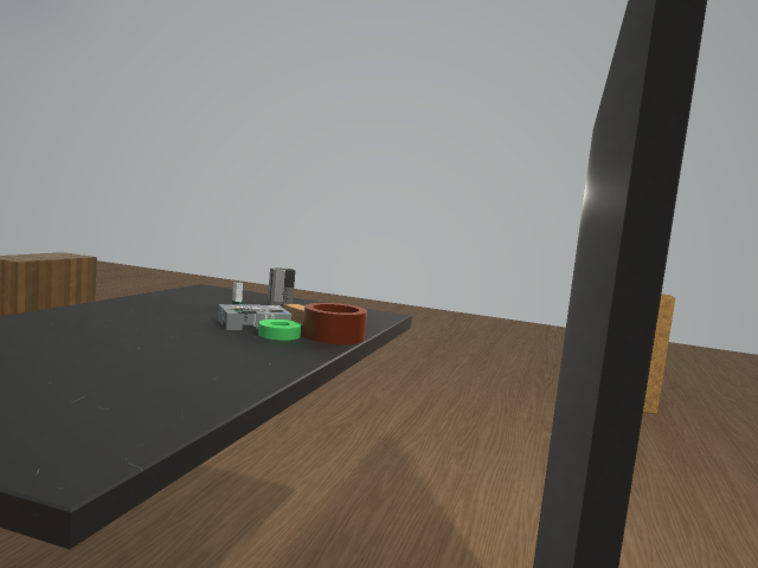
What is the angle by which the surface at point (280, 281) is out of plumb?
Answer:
roughly 0 degrees
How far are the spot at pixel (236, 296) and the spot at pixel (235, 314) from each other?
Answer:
roughly 13.9 cm
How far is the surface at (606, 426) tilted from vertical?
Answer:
roughly 0 degrees
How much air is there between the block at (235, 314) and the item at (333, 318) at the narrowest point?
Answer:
roughly 2.7 cm
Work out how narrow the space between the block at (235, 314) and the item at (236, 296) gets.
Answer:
roughly 5.7 cm
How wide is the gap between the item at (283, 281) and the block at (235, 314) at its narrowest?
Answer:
roughly 8.4 cm
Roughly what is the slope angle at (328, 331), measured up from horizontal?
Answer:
roughly 90 degrees
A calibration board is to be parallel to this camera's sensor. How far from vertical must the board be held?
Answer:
roughly 7 degrees
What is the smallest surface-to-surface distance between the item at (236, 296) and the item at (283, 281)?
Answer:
roughly 6.5 cm
